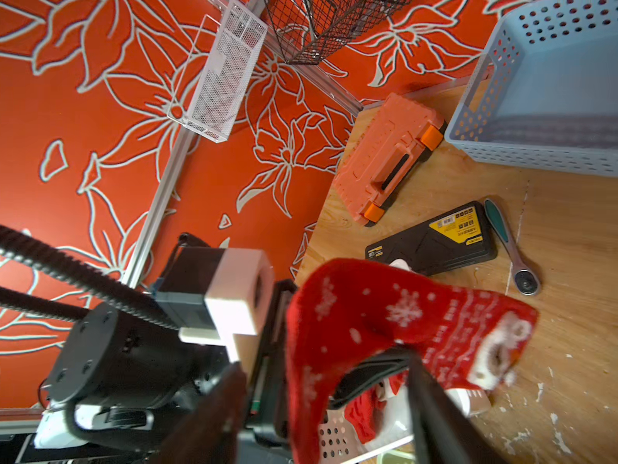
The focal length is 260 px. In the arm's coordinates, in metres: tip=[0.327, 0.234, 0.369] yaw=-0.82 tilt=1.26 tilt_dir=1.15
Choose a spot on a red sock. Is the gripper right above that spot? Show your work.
Red sock: at (469, 337)
Spot straight below the gripper: (581, 406)
Error right in the image ≈ 0.013 m (measured in the arm's xy plane; from this camera angle, the point appears left of the landing spot)
Error up in the image ≈ 0.025 m
Image right, in the arm's axes = (cos(yaw), sin(yaw)) = (cos(-0.82), sin(-0.82)) = (0.682, -0.731)
Image up, in the arm's axes = (-sin(yaw), cos(yaw)) = (0.731, 0.682)
Move = error right · image right + error up · image up = 0.013 · (0.682, -0.731) + 0.025 · (0.731, 0.682) = (0.027, 0.008) m
New position = tip + move = (0.327, 0.234) + (0.027, 0.008) = (0.354, 0.242) m
Length of the move = √(0.027² + 0.008²) = 0.028 m
Lined up (within 0.02 m)? 0.028 ≥ 0.02, so no
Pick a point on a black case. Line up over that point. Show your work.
Black case: at (433, 253)
Spot straight below the gripper: (581, 406)
Error right in the image ≈ -0.104 m
Error up in the image ≈ 0.208 m
Image right, in the arm's axes = (cos(yaw), sin(yaw)) = (cos(-0.82), sin(-0.82)) = (0.682, -0.731)
Image up, in the arm's axes = (-sin(yaw), cos(yaw)) = (0.731, 0.682)
Move = error right · image right + error up · image up = -0.104 · (0.682, -0.731) + 0.208 · (0.731, 0.682) = (0.081, 0.218) m
New position = tip + move = (0.327, 0.234) + (0.081, 0.218) = (0.408, 0.452) m
Length of the move = √(0.081² + 0.218²) = 0.233 m
Already lined up (within 0.02 m)? 0.233 ≥ 0.02, so no
